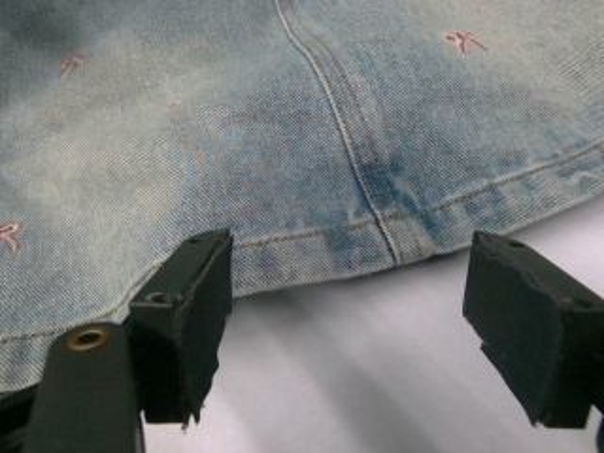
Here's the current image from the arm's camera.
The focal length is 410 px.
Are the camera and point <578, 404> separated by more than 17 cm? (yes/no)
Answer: no
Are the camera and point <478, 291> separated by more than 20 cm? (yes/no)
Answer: no
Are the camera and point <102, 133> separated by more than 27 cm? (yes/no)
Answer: no
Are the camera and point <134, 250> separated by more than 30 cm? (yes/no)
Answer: no
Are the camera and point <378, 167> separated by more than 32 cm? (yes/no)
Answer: no
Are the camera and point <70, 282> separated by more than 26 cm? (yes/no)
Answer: no
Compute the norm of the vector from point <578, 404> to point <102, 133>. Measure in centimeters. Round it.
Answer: 19 cm
